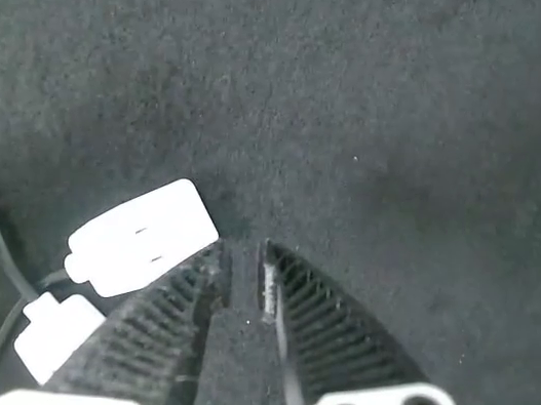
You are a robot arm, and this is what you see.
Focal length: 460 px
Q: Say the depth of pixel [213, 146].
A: 180 millimetres
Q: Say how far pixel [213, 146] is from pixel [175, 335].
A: 97 millimetres
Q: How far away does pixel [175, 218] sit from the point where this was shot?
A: 166 millimetres
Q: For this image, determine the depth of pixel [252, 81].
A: 176 millimetres
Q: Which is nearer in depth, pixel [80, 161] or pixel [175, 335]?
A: pixel [175, 335]
